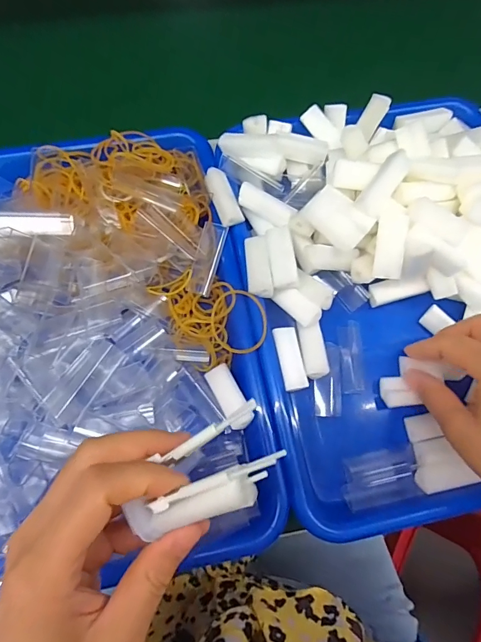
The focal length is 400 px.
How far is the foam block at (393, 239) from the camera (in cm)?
28.7
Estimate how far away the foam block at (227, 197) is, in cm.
31.3
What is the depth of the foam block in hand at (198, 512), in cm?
17.5
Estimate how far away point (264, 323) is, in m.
0.285
